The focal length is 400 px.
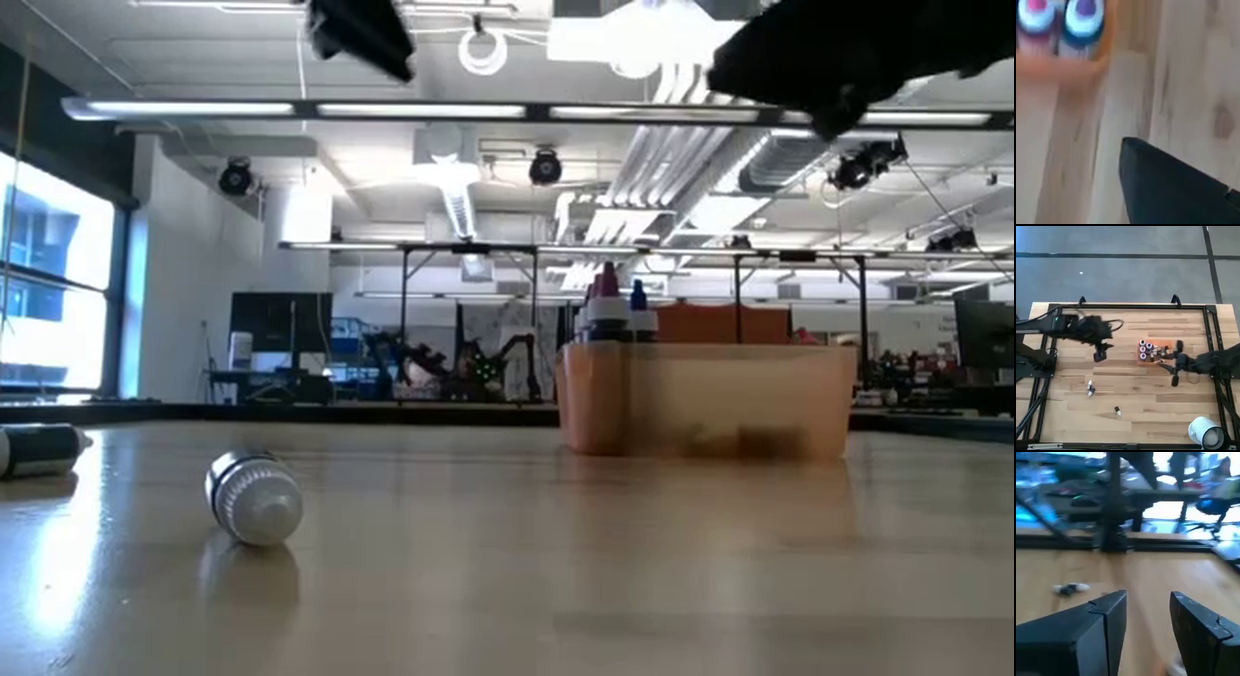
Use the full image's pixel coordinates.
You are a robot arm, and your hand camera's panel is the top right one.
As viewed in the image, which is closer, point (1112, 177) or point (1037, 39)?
point (1037, 39)

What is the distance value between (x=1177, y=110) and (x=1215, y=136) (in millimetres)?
40

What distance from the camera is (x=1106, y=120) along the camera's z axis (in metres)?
0.379

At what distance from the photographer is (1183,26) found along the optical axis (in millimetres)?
423

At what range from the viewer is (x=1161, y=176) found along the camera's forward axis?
8.8cm

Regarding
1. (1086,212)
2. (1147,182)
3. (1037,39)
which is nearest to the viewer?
(1147,182)

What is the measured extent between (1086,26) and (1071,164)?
12.8 cm

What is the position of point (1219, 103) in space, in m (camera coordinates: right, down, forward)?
(0.081, -0.008, 0.405)

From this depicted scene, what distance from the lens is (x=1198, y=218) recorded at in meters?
0.075

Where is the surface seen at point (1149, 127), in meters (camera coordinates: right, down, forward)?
(0.018, 0.014, 0.385)

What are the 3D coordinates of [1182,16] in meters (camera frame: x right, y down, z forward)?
(0.052, -0.096, 0.426)

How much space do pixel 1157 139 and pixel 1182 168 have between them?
0.292 m

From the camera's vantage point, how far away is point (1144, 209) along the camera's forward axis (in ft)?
0.314

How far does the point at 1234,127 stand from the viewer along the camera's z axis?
400 mm

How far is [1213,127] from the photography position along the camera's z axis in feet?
1.300

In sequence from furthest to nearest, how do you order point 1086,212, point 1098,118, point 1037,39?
point 1098,118 → point 1086,212 → point 1037,39

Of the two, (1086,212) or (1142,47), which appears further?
(1142,47)

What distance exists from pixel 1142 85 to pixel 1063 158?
0.338ft

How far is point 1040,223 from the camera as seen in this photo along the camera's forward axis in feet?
1.119

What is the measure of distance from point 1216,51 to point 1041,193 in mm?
218

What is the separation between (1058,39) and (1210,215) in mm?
268

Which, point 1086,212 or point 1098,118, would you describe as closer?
point 1086,212

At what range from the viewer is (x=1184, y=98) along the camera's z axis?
400mm
